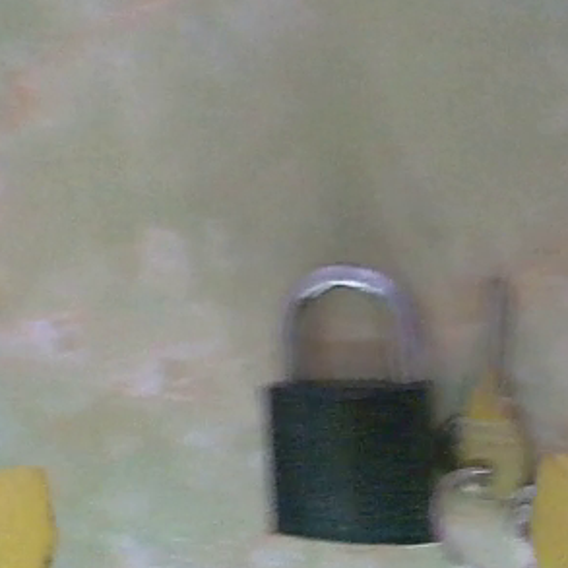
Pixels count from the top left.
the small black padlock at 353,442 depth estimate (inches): 5.4
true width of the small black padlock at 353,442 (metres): 0.030
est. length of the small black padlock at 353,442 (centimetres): 5.0
